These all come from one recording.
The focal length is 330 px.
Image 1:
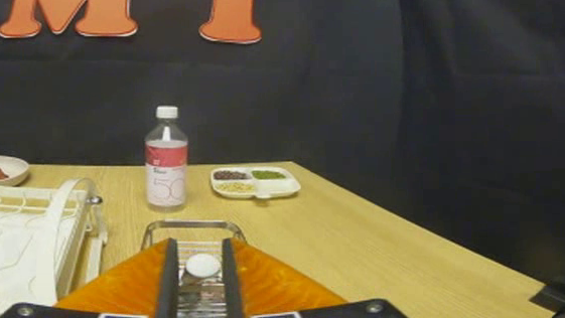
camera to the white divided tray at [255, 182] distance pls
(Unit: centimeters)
59.9
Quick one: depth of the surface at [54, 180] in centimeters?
52.2
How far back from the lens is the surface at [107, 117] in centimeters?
63.7
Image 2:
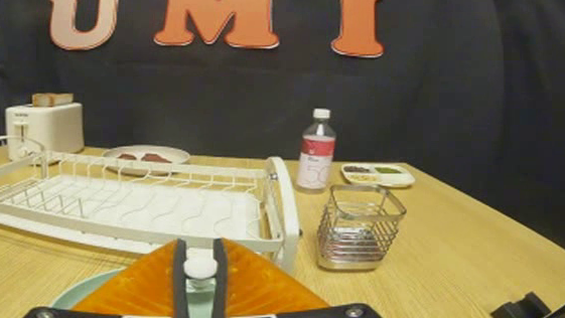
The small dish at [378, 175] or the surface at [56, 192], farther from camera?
small dish at [378, 175]
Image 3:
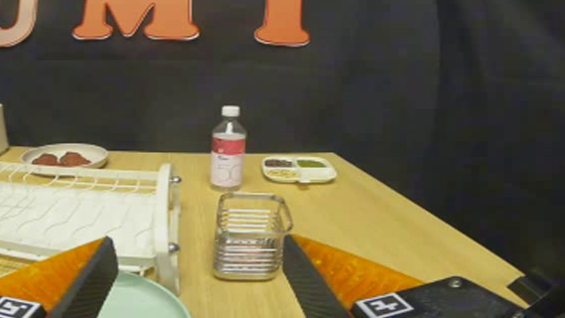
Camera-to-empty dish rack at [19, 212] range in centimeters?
37.1
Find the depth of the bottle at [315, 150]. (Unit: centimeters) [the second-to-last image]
59.6
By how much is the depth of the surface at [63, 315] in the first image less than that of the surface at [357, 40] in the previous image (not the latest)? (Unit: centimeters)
76.5
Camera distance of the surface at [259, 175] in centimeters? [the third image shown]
70.8
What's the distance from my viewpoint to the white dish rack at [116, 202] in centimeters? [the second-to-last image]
44.9
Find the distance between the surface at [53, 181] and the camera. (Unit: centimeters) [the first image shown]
51.6
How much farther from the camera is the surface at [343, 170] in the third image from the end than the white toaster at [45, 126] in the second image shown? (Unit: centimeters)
37.3
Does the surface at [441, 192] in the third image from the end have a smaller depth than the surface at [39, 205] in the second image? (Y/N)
N
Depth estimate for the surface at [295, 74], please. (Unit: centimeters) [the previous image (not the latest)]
84.1
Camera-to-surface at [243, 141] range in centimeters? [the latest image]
57.4
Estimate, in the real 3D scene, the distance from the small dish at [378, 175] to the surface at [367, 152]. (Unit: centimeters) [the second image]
19.6
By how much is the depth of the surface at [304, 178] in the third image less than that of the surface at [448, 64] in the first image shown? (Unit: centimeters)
12.3
